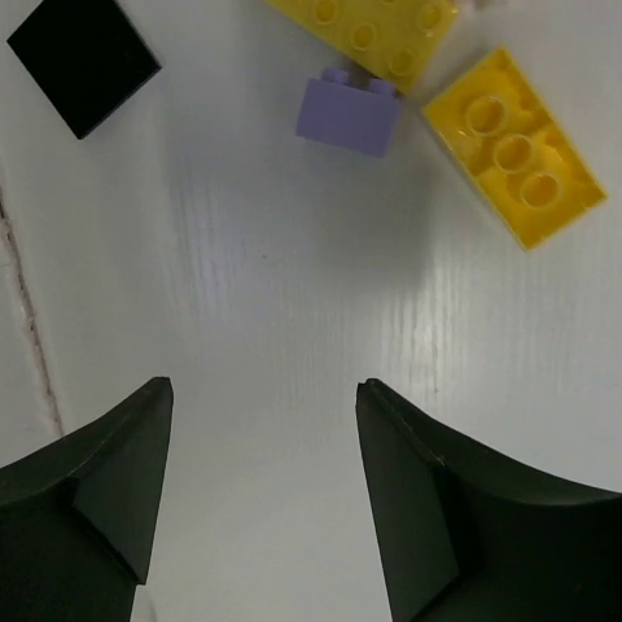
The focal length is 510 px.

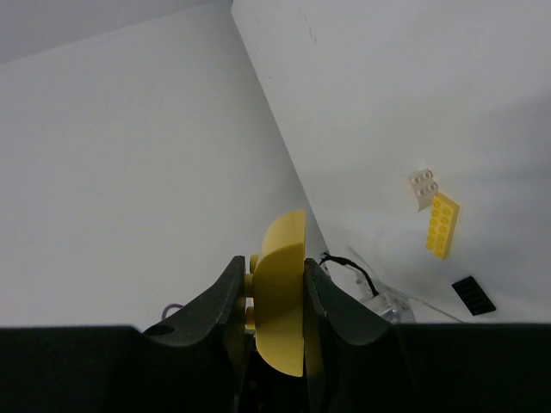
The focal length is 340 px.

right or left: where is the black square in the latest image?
right

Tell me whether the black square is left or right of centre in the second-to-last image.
left

